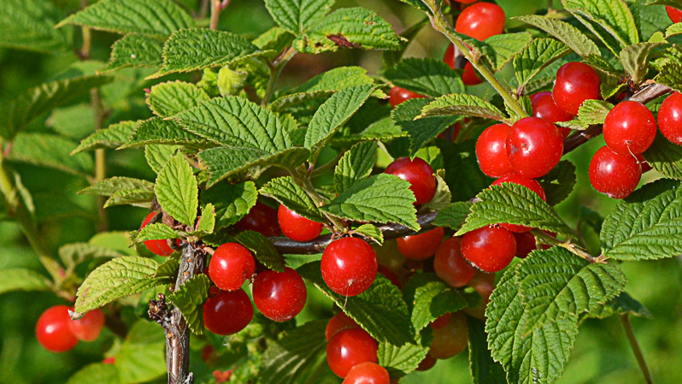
Question: Give an estimate of the overall length of the green leaf seen at (543, 314).
Answer: Around 0.030 m.

Question: Based on this photo, what's the distance between the serrated green leaf seen at (667, 221) and the green leaf seen at (543, 314)?
Answer: Around 0.039 m.

Question: Edge to edge, how wide is the green leaf seen at (543, 314)?
Answer: Around 0.020 m.

Question: How far is the green leaf seen at (543, 314) from where the picture was taken?
Answer: Around 0.263 m.

Question: Range to the serrated green leaf seen at (667, 221)?
Answer: Around 0.282 m.

